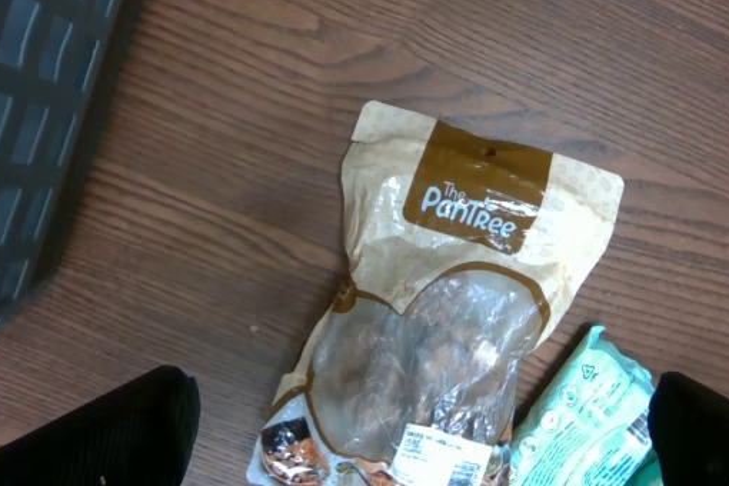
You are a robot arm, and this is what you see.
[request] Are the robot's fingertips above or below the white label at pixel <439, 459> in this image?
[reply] Above
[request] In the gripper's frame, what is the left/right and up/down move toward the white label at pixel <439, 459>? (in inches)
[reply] Right: 0.5 inches, down: 5.8 inches
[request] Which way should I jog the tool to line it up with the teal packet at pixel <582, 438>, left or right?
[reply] Right
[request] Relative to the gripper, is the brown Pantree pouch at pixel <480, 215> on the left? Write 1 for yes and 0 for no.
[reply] 0
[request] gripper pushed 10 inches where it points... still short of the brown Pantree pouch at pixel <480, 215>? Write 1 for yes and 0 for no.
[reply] 0
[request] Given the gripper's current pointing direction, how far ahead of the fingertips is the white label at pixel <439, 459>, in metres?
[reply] 0.098 metres
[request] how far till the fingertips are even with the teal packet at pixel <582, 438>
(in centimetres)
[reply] 11.8 centimetres
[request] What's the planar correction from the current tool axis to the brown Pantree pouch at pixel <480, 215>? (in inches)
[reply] Right: 1.4 inches, down: 1.2 inches
